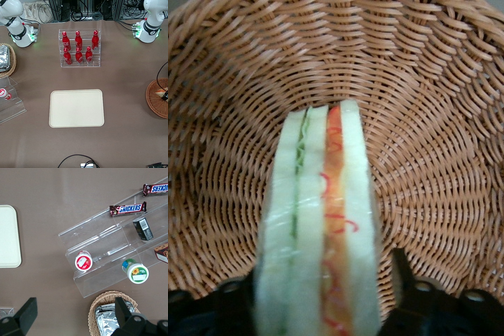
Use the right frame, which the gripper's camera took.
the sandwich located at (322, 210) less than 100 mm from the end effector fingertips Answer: Yes.
